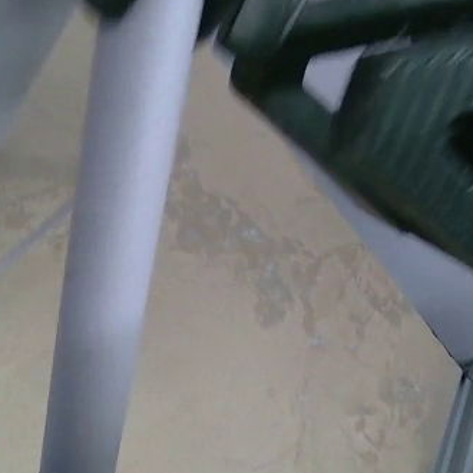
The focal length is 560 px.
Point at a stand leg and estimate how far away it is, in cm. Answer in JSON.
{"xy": [142, 63], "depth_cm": 7.8}
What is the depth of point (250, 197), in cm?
50.0
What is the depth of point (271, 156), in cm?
55.8
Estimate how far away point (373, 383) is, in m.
0.491
